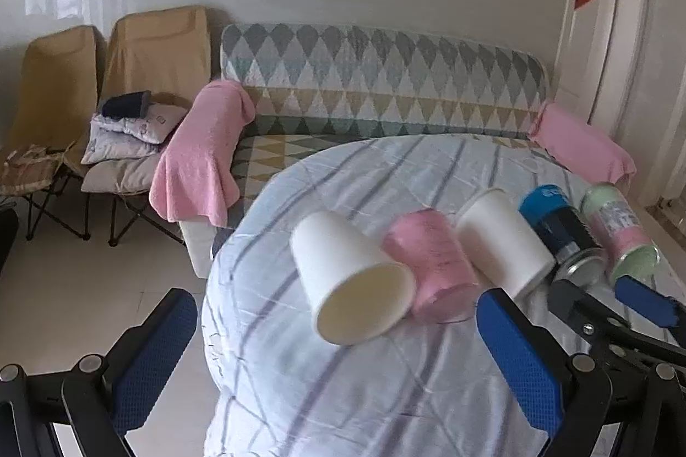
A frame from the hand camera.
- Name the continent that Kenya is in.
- Africa
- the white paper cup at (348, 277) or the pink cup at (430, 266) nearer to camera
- the white paper cup
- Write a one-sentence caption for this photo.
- A robot gripper faces a row of cups and cans lying on a cloth-covered table in a living room.
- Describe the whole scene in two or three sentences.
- A row of cups and cans lies on a table covered with a pale striped cloth, with black and blue gripper fingers in the foreground. Behind the table is a couch with pink towels over its arms. Two tan folding chairs stand to the left, one of them holding a pile of cushions.
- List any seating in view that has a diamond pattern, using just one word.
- Sofa
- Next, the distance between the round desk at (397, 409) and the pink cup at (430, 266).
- 3.9 in
